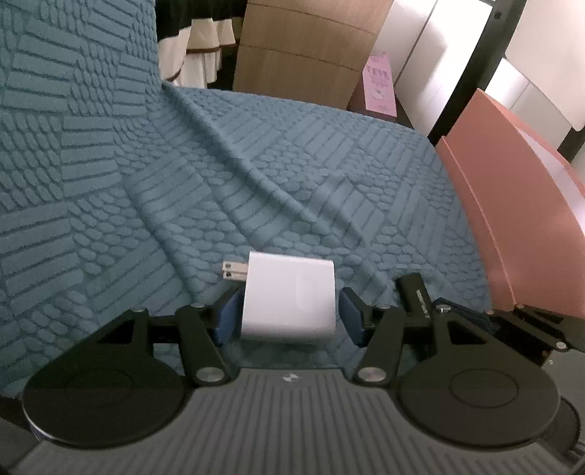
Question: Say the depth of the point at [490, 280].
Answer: 21.3 centimetres

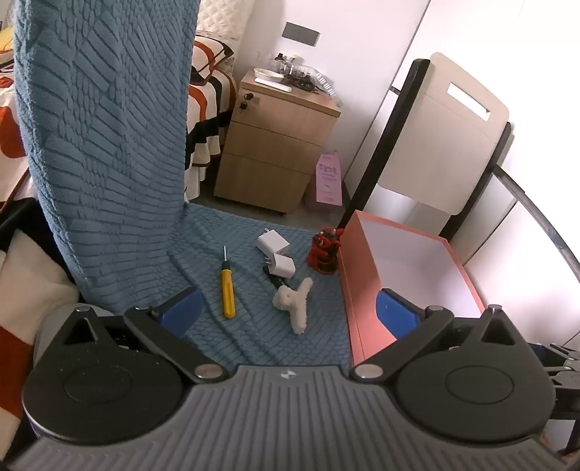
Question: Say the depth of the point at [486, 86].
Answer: 61.2 centimetres

